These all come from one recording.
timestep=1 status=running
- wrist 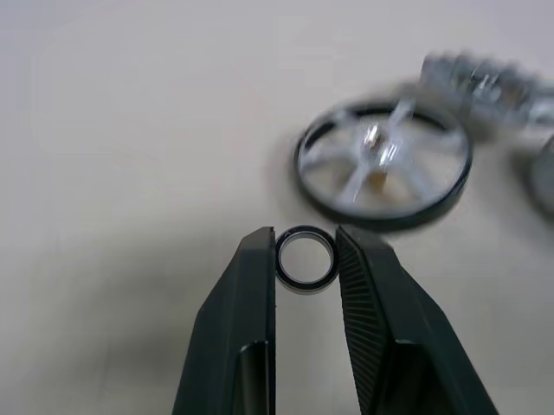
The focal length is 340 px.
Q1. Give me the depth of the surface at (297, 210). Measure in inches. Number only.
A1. 6.5

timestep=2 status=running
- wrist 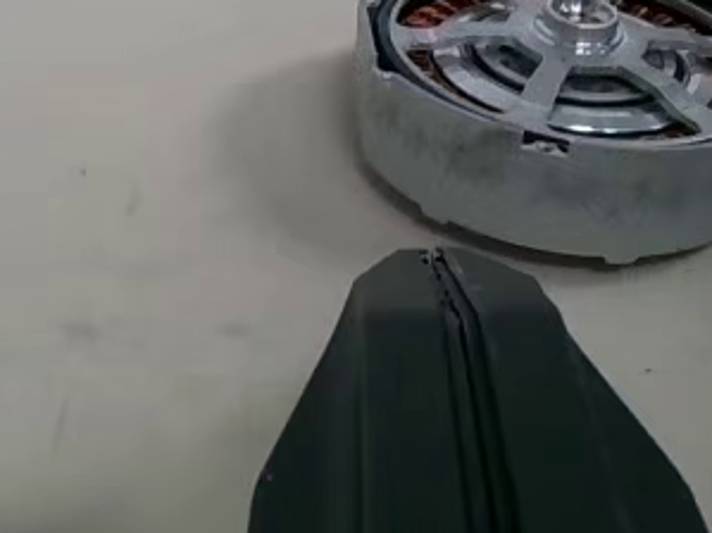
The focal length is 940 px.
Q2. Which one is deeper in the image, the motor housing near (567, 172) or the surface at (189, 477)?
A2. motor housing near (567, 172)

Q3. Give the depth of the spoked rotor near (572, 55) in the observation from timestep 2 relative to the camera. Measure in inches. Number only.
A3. 7.2

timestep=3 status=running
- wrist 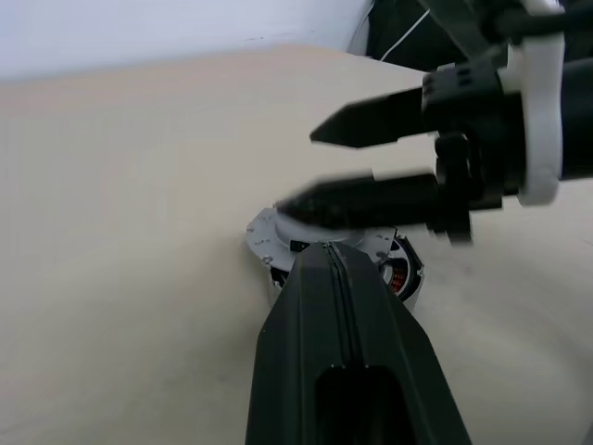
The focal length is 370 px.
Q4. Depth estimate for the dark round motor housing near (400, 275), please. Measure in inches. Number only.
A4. 8.0

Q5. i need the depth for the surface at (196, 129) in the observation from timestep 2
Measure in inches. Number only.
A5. 7.9

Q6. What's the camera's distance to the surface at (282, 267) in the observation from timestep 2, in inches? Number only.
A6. 6.6

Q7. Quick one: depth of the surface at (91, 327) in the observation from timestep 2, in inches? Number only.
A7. 6.0

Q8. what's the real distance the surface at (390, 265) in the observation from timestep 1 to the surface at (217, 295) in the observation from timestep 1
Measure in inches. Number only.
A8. 1.4

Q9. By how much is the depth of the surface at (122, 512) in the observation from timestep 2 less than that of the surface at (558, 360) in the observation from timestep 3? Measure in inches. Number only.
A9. 2.5

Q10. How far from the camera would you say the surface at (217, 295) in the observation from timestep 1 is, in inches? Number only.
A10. 2.7

